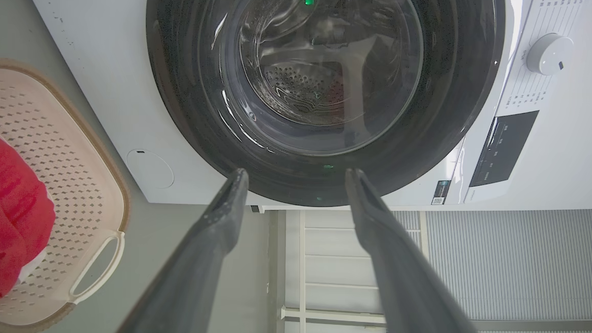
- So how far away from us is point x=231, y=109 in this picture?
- Roughly 42.5 cm.
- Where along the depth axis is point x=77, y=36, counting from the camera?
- 41.2 cm.
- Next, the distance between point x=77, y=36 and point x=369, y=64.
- ~49.8 cm
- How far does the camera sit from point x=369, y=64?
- Looks like 40.4 cm.
